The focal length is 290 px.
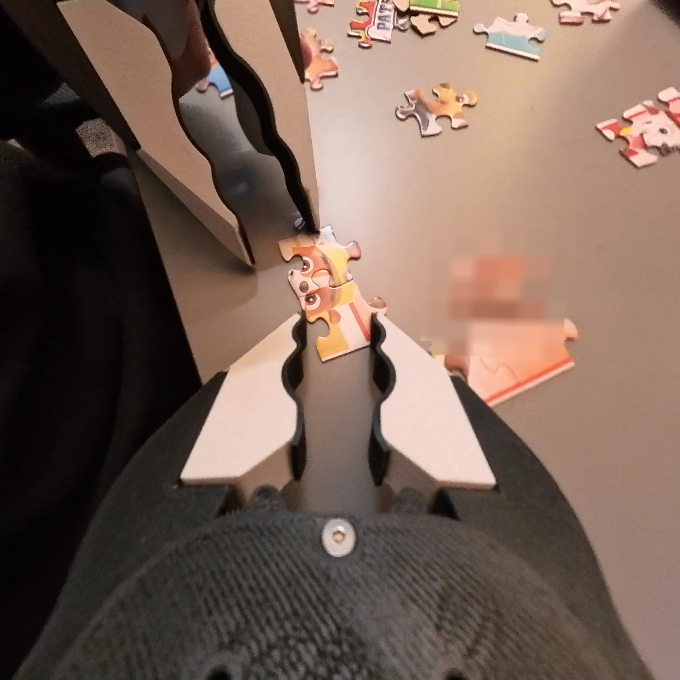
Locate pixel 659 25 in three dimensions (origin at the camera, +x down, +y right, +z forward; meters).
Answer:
(-0.233, 0.237, 0.211)

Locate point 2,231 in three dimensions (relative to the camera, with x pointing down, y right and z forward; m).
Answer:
(-0.049, -0.152, 0.128)

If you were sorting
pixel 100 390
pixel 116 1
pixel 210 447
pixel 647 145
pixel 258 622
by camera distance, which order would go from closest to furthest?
pixel 258 622
pixel 210 447
pixel 116 1
pixel 100 390
pixel 647 145

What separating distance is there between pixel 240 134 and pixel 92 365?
0.17 metres

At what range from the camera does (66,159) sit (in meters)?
0.30

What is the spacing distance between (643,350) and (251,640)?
0.682ft

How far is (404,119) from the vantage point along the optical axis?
19.2 cm

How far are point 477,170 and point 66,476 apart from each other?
11.03 inches

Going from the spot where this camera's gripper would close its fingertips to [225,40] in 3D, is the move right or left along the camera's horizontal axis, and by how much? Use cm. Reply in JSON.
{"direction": "left", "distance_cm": 4.5}

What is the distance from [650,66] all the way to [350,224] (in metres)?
0.25

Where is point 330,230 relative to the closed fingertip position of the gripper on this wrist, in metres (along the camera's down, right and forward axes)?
(-0.051, -0.006, 0.019)

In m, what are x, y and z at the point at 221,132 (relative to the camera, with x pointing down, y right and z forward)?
(-0.138, -0.079, 0.190)

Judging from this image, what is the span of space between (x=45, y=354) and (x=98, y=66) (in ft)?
0.39

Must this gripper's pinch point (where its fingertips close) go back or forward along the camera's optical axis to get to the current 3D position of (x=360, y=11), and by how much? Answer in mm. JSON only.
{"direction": "forward", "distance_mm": 64}

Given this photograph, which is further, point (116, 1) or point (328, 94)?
point (328, 94)

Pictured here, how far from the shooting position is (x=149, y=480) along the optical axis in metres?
0.06

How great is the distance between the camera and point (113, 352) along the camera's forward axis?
161 millimetres

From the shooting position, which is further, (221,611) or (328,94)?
(328,94)

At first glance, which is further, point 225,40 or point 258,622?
point 225,40

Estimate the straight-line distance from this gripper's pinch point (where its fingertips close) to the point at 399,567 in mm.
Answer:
119

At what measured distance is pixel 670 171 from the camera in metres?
0.18

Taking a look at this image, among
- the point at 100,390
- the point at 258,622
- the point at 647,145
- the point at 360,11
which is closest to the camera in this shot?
the point at 258,622

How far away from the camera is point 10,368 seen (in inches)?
4.63

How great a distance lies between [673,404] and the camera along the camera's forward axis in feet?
0.47

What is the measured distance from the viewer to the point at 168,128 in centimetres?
11.4

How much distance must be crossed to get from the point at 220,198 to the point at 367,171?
98 millimetres

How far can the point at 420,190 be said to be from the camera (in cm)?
17.8
